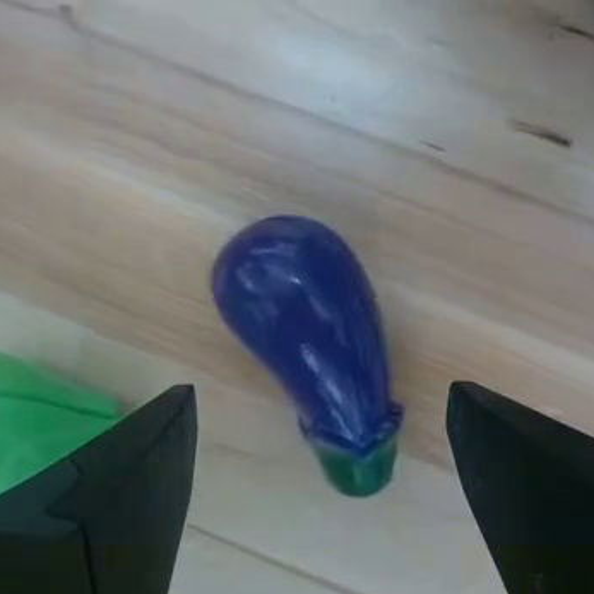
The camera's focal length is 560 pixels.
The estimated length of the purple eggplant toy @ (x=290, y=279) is 0.06 m.
